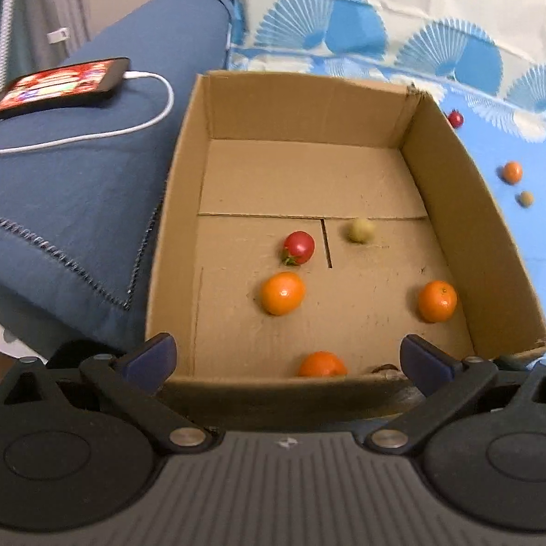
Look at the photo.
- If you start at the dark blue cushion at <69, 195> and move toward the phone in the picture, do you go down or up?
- up
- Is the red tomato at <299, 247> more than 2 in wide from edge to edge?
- no
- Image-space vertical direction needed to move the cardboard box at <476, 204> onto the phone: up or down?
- up
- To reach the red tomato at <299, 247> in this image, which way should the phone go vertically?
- down
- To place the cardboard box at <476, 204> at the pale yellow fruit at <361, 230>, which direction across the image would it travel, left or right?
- left
